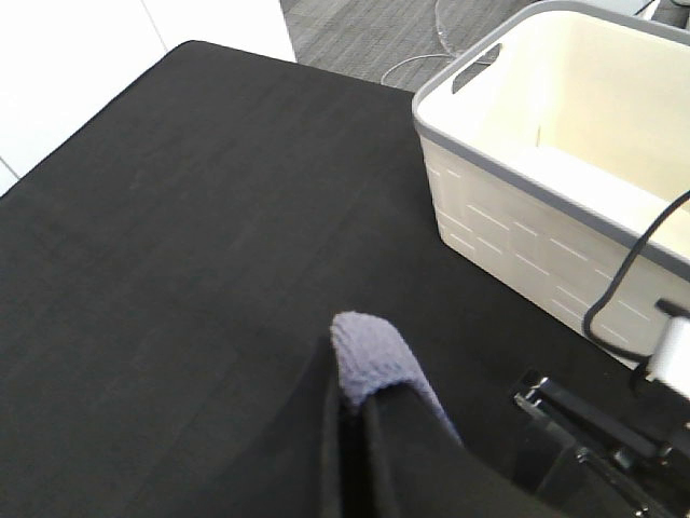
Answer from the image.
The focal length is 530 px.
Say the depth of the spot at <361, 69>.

About 218 centimetres

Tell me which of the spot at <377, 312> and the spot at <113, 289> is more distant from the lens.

The spot at <113, 289>

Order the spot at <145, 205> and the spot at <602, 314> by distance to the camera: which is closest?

The spot at <602, 314>

